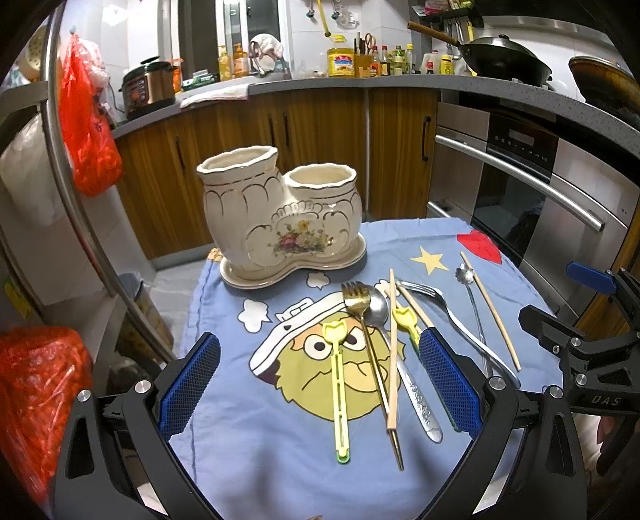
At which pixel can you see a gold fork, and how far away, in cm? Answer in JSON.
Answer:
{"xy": [360, 308], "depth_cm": 24.5}

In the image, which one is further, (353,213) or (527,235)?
(527,235)

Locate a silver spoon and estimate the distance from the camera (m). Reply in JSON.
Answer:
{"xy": [416, 392], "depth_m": 0.179}

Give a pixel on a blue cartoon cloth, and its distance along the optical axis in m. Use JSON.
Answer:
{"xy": [280, 452], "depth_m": 0.145}

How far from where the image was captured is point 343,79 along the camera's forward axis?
81.9 centimetres

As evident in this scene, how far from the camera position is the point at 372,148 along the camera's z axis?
1.023m

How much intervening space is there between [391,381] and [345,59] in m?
1.520

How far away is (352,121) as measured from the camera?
38.12 inches

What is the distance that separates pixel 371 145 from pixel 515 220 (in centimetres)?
77.9

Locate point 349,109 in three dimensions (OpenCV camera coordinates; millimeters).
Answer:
(127, -686, 928)

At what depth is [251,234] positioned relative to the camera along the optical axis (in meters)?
0.229

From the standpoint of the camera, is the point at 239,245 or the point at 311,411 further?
the point at 239,245

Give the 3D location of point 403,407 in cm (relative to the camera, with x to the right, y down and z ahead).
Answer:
(6.9, 11.8, 17.0)

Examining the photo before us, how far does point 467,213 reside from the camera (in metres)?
0.582

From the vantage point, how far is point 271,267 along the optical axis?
271 mm

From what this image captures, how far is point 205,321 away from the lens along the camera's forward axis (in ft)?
0.810

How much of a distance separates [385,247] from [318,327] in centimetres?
15.4

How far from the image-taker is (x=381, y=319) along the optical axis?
0.240m

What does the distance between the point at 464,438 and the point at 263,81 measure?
5.275 ft

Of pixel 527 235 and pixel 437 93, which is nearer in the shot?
pixel 527 235

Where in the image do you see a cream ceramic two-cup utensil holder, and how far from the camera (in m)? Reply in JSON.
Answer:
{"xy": [280, 212], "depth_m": 0.236}
